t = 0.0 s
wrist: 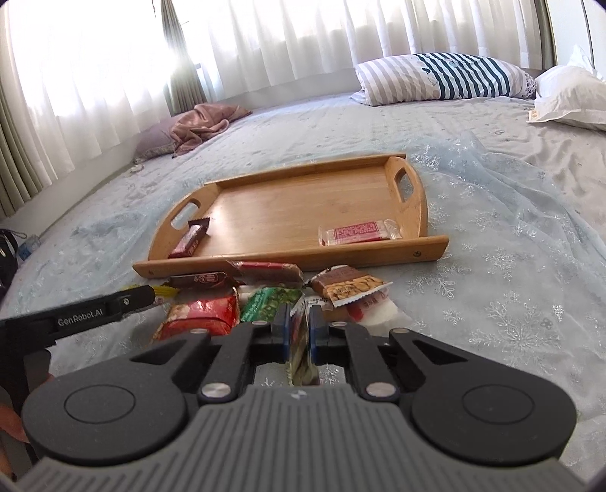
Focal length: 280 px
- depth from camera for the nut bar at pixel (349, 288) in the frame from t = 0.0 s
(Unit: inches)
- Maybe 8.3 in.
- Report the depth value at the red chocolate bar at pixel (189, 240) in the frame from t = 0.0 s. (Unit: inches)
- Approximately 14.0 in.
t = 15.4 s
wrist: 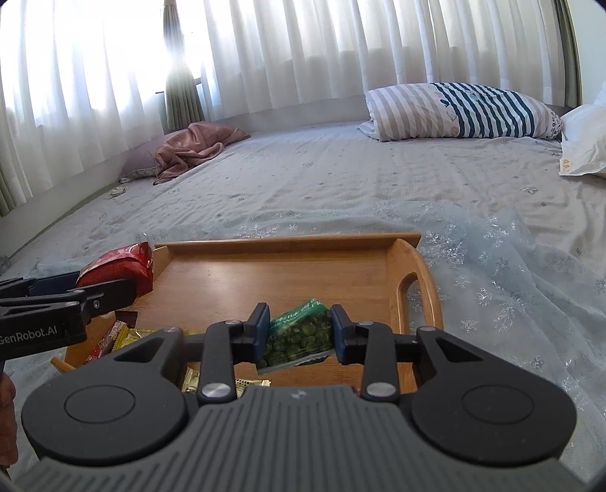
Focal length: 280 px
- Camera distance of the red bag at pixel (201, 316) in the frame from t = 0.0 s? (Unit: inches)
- About 8.3 in.
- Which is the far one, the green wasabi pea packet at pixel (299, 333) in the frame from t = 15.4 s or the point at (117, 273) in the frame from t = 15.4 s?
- The point at (117, 273) in the frame from t = 15.4 s, it's more distant.
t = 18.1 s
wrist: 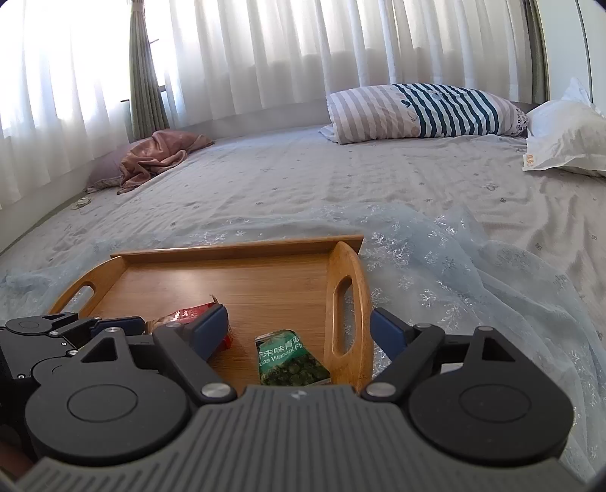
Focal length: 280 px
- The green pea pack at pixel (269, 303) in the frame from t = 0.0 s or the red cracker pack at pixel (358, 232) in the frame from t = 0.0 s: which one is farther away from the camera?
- I think the red cracker pack.
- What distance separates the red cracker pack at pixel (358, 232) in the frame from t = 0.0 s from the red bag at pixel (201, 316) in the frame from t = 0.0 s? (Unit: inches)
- 7.0 in
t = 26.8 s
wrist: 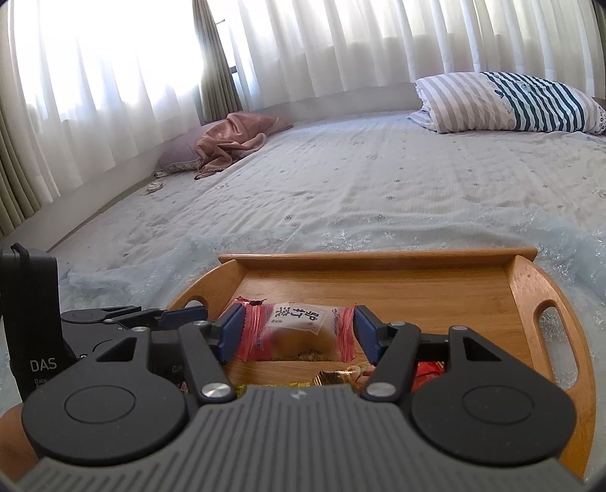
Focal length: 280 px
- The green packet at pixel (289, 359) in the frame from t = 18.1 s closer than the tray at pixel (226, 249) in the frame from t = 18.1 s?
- Yes
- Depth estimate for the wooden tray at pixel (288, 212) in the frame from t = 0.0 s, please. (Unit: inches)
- I'd say 15.3 in.
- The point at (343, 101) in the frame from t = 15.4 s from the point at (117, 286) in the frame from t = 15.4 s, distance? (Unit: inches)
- Close to 58.4 in.
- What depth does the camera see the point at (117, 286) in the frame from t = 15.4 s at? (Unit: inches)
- I'd estimate 6.0 in.
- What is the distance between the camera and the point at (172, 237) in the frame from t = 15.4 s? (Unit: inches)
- The depth is 16.8 in.
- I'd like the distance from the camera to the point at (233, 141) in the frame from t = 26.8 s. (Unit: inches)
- Close to 41.7 in.
